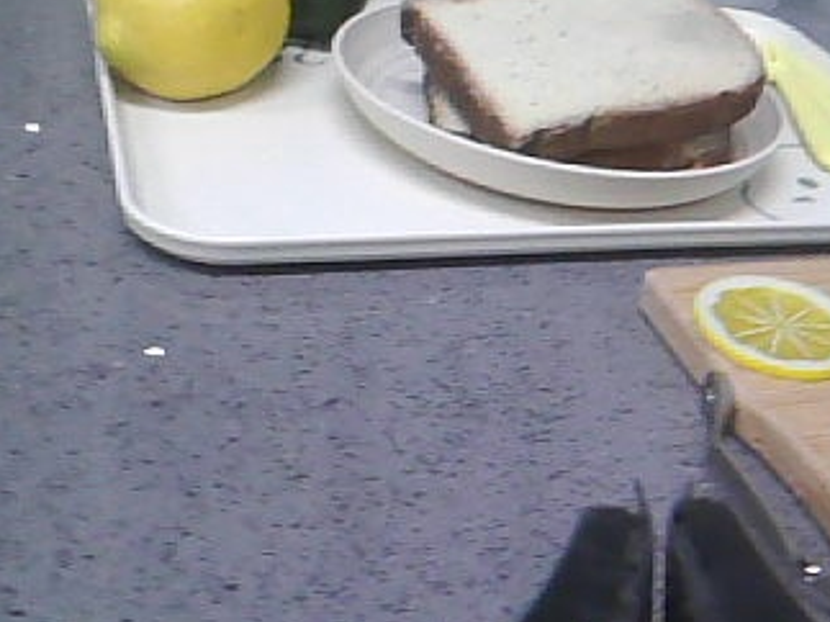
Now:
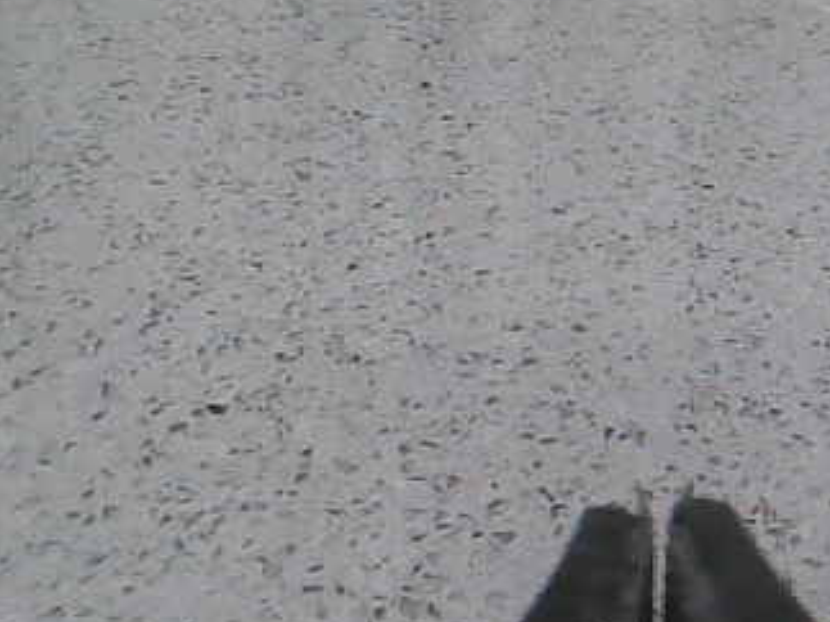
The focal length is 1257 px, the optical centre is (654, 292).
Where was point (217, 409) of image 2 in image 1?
out of view
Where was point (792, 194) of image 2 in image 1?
[104, 604]
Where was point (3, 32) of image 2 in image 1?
out of view
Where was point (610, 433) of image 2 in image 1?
out of view
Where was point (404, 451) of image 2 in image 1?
out of view
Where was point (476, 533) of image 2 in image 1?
out of view
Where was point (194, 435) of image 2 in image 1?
out of view
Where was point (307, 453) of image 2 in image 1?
out of view
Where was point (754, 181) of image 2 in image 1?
[66, 594]
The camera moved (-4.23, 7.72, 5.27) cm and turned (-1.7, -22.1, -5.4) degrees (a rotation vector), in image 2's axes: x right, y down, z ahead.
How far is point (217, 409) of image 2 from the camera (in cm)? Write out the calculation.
Match in image 1: out of view, so can't triangulate
Estimated depth ≈ 20.0 cm
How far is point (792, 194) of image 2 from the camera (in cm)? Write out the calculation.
Match in image 1: (104, 604)
Lens distortion: small
Corrected for the turn = (104, 604) rotated by (1.7, 22.1, 5.4) degrees = (599, 513)
Disparity in y = 513 − 194 = 319 px
Pixels from centre = 513 − 292 = 221 px
Depth = (focal length × move down − pixels from centre × move ahead) ÷ disparity = (1257 × 7.72 − 221 × 5.27) ÷ 319 = (9704.04 − 1164.67) ÷ 319 = 8539.37 ÷ 319 = 26.8 cm
